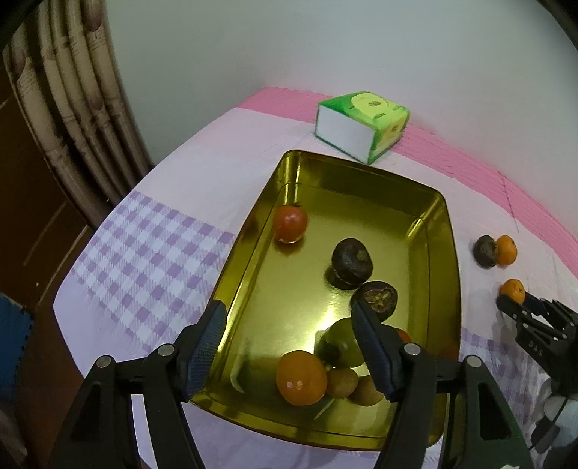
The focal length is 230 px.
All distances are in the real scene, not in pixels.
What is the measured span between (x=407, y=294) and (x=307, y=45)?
1.575ft

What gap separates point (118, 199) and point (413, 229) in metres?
1.098

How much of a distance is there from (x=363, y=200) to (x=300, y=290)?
0.421 ft

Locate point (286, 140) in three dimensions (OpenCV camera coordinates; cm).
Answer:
(-0.4, -13.8, 32.0)

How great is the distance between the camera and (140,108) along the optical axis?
2.204 feet

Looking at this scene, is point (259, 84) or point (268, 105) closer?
point (268, 105)

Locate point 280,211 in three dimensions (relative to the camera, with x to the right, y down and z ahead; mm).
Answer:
(-8, -21, 205)

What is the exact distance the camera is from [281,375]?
0.128 metres

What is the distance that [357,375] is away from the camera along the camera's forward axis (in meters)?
0.135

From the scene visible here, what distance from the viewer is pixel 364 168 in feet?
0.719

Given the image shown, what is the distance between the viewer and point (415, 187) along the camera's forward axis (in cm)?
21.1

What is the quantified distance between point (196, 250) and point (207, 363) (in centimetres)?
14.6

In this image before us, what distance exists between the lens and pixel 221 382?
143 millimetres

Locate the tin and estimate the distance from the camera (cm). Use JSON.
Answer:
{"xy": [446, 259], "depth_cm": 17.2}

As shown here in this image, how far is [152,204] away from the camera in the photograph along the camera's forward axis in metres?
0.241

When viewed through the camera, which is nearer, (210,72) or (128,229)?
(128,229)

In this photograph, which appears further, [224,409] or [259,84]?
[259,84]

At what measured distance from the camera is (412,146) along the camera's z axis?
1.116 ft
